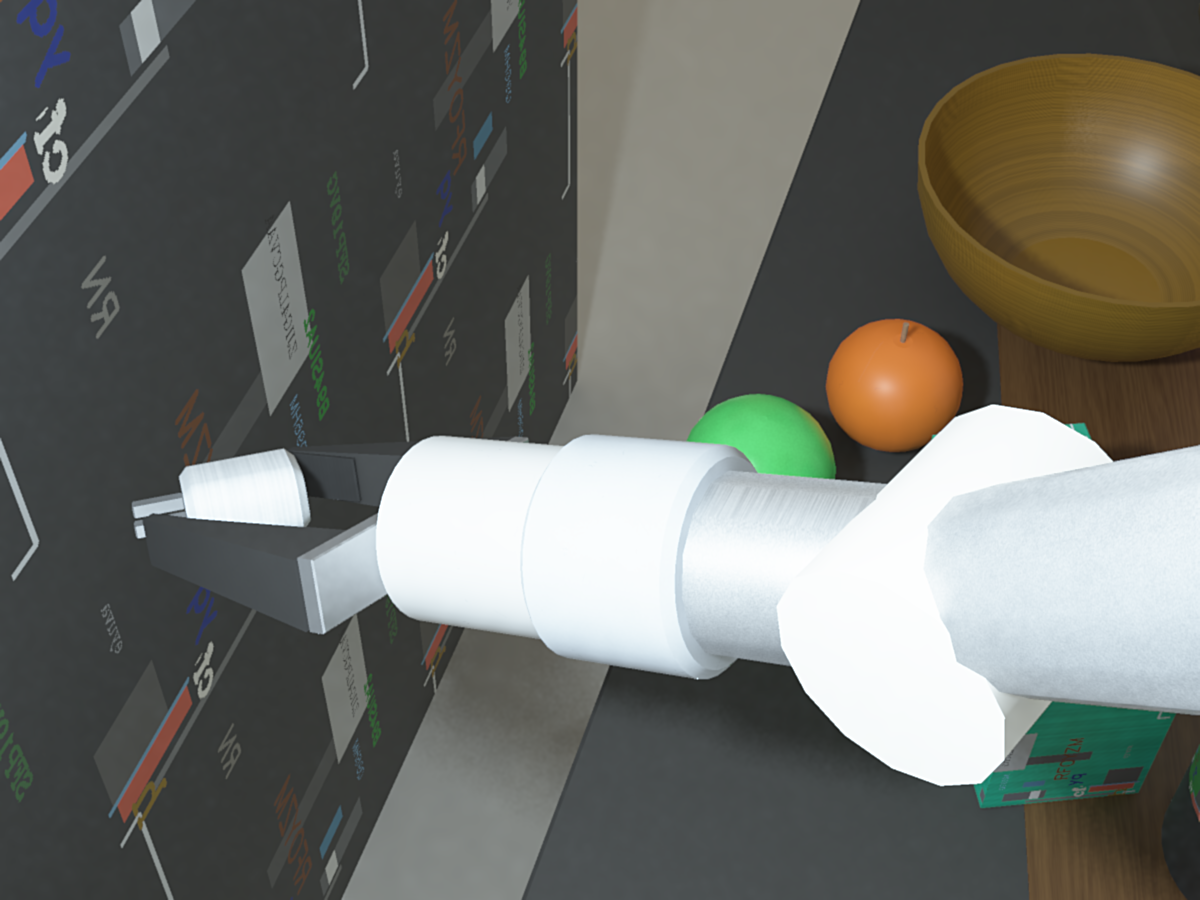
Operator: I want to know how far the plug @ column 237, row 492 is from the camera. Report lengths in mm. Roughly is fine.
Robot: 556
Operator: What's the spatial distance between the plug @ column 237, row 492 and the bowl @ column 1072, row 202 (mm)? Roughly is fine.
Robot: 508
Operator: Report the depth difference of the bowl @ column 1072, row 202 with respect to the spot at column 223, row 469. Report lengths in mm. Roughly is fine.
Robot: 309
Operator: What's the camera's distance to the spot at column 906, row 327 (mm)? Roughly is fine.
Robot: 738
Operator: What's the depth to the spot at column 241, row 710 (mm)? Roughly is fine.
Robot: 1005
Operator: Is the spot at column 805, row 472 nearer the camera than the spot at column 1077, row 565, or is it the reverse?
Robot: spot at column 1077, row 565
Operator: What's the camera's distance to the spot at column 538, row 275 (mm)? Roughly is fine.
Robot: 1438
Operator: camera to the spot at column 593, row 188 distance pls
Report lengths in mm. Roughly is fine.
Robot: 1881
